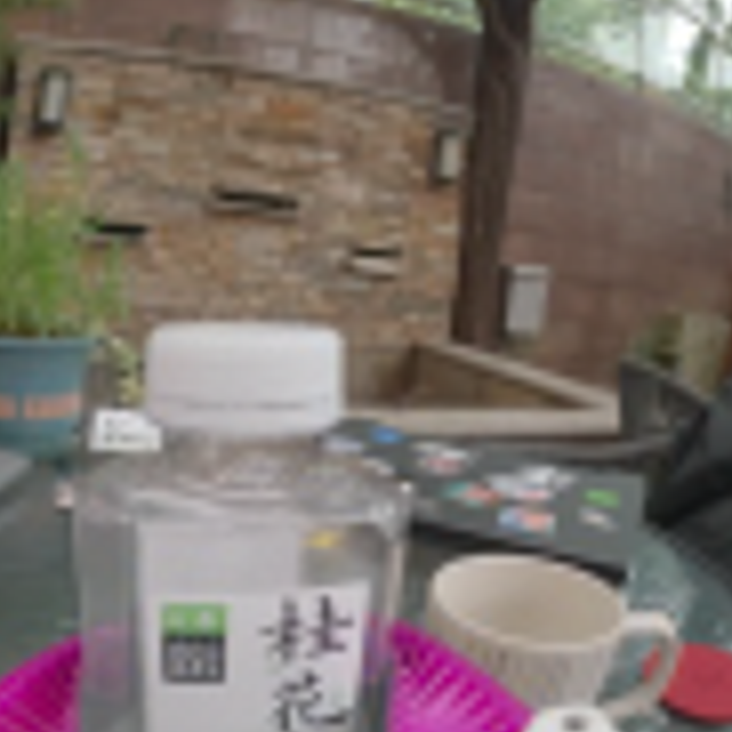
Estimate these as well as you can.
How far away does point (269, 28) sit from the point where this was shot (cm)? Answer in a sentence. From where the picture was taken, point (269, 28) is about 304.0 cm away.
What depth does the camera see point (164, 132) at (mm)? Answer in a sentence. Point (164, 132) appears at a camera distance of 2910 mm.
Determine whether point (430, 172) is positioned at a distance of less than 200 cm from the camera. no
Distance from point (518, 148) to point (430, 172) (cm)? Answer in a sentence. The segment joining point (430, 172) and point (518, 148) has a length of 53.0 cm.
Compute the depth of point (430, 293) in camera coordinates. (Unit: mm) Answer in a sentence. Point (430, 293) appears at a camera distance of 3677 mm.
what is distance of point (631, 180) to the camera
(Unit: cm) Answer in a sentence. In camera coordinates, point (631, 180) has a depth of 400.0 cm.
